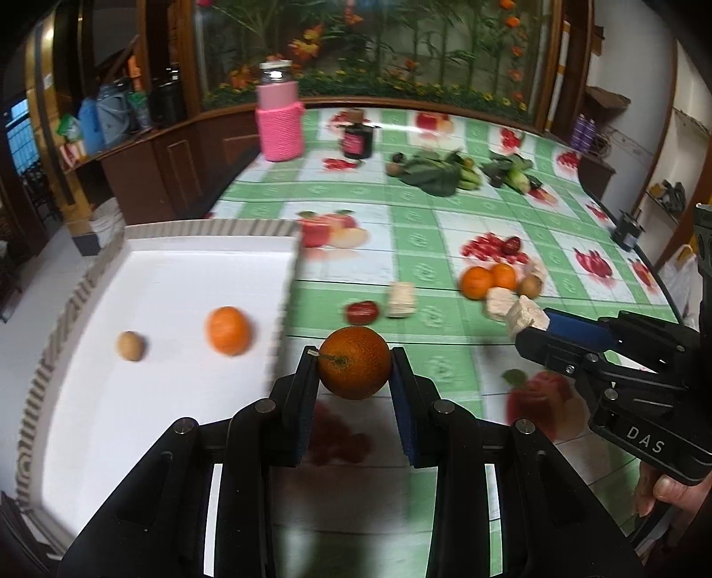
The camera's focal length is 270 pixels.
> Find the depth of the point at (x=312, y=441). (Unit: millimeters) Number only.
156
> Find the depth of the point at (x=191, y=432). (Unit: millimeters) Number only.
62
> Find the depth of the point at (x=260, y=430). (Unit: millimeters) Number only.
69
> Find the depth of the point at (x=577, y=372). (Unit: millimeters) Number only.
96
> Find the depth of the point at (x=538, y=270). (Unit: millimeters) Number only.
246
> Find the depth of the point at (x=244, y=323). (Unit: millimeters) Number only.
178
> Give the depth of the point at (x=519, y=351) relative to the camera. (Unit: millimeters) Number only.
131
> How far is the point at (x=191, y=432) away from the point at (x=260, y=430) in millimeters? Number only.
21
